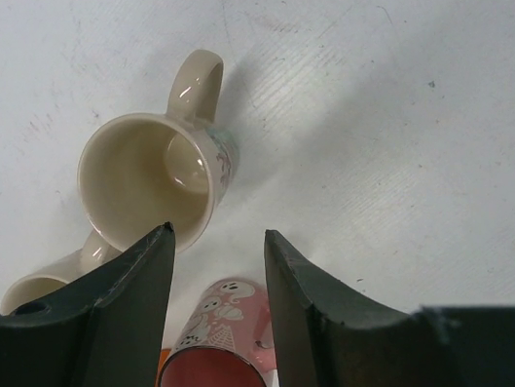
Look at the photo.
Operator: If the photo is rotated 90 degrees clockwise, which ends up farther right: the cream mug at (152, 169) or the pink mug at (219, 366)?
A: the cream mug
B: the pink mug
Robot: A
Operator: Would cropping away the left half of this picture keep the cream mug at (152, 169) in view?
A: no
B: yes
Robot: A
